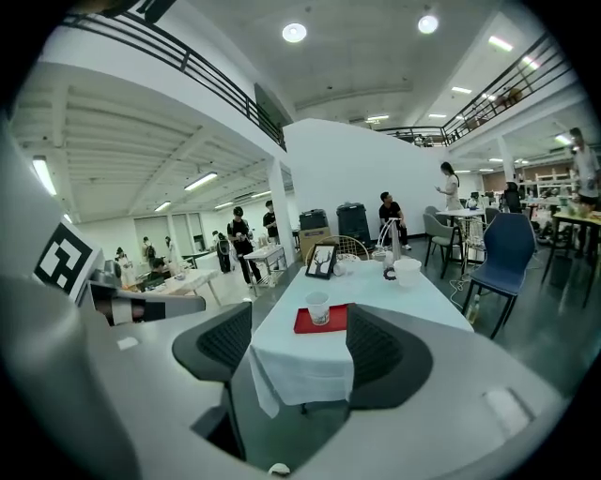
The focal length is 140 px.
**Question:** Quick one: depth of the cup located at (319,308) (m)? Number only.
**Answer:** 0.37

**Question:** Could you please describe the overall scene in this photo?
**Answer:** This is a fisheye view of a large, bright indoor space with white walls, ceiling lights and an upper level with dark railings. A table with a pale cloth stands in front of the gripper, holding several items. People are standing or sitting in the background among other tables and chairs.

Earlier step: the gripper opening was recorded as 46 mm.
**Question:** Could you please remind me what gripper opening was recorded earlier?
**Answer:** 46 mm.

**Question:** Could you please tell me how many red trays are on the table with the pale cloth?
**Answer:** One red tray.

